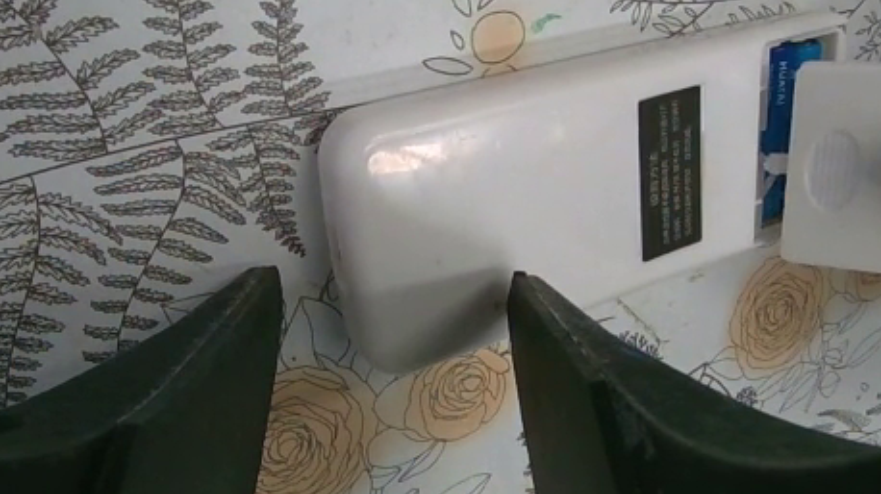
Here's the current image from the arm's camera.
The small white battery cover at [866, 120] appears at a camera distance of 15.6 cm.
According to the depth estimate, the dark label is 15.8 cm from the camera.
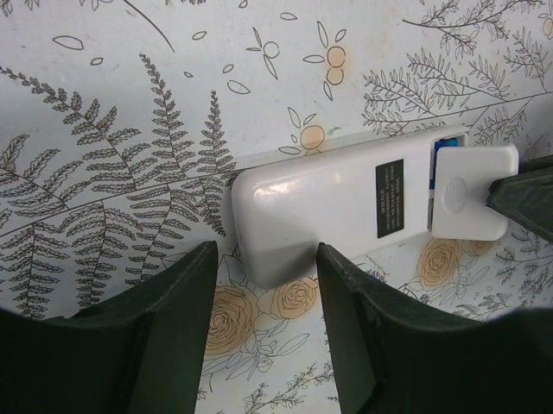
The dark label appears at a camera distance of 16.3 cm.
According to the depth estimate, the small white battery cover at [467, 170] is 16.2 cm from the camera.
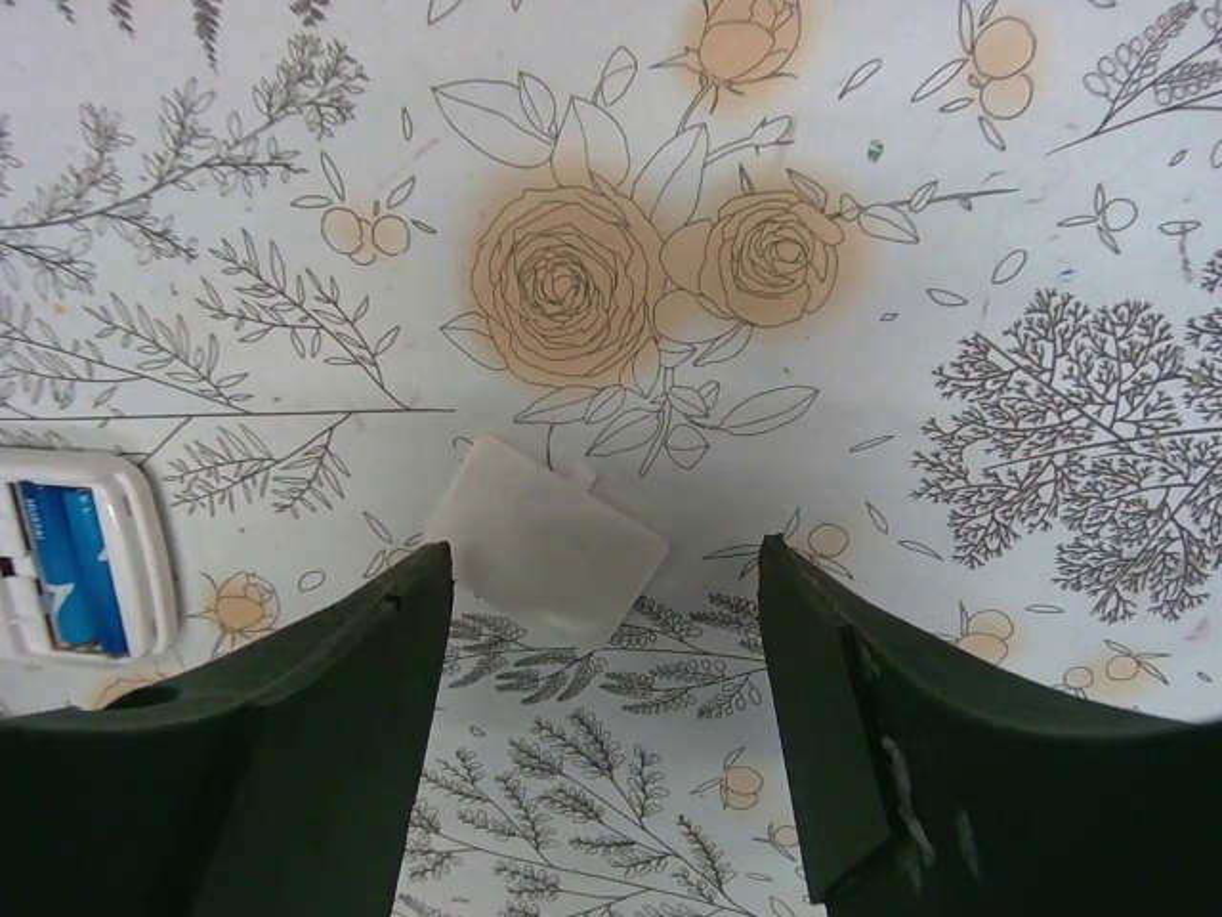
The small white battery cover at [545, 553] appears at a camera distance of 17.3 cm.
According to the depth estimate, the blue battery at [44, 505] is 17.2 cm from the camera.
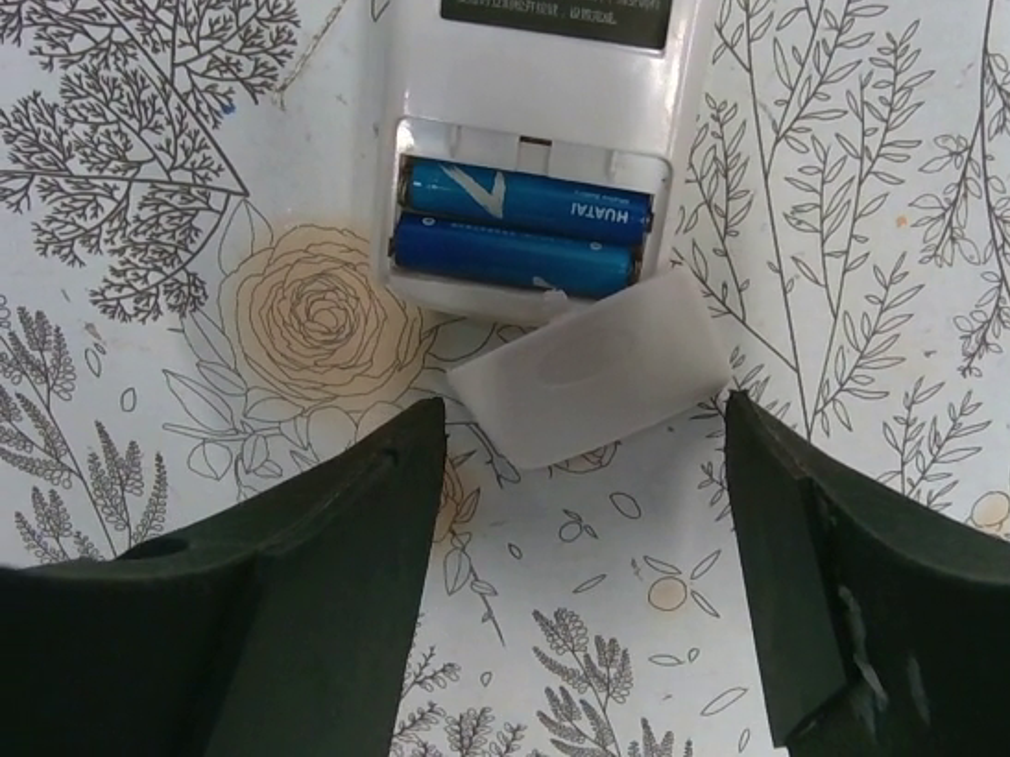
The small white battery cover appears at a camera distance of 13.9 cm.
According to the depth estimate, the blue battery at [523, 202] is 12.8 cm from the camera.
